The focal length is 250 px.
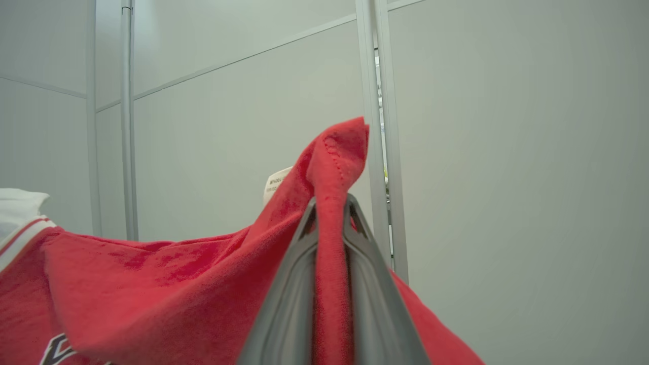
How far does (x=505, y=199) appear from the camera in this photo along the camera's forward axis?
50.7 cm

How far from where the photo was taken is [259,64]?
2.295 ft

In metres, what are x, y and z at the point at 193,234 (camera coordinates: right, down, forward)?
(-0.433, 0.178, 0.825)

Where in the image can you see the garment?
(151, 283)

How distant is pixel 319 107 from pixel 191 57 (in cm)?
49.1

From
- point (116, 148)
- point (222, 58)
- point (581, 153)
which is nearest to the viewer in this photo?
point (581, 153)

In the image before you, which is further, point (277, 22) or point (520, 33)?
point (277, 22)

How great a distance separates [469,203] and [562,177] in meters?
0.17

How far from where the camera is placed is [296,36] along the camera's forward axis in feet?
2.16

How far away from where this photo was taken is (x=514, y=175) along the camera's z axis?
0.50 meters

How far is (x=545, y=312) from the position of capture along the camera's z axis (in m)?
0.49

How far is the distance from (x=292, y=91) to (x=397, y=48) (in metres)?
0.28

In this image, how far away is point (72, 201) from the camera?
0.81 m

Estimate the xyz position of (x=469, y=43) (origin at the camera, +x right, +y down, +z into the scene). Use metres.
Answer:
(0.302, -0.286, 0.516)

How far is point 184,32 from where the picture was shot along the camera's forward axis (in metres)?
0.80

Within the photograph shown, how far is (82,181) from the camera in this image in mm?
845

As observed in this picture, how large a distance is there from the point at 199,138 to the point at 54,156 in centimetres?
50.0

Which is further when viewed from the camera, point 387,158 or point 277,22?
point 277,22
